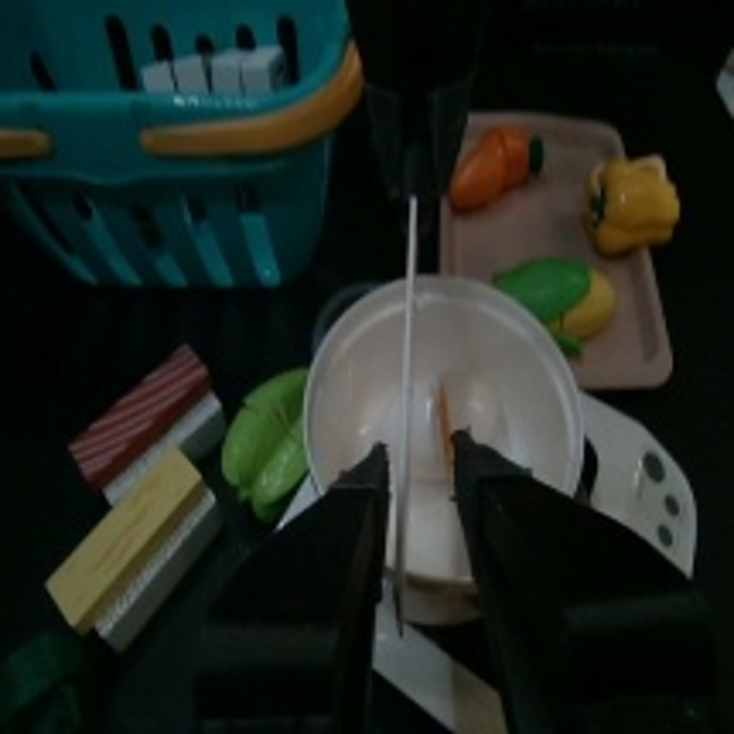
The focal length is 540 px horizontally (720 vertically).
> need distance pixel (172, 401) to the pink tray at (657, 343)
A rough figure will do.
~0.30 m
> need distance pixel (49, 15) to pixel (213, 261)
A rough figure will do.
~0.20 m
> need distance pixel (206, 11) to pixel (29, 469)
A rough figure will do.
~0.27 m
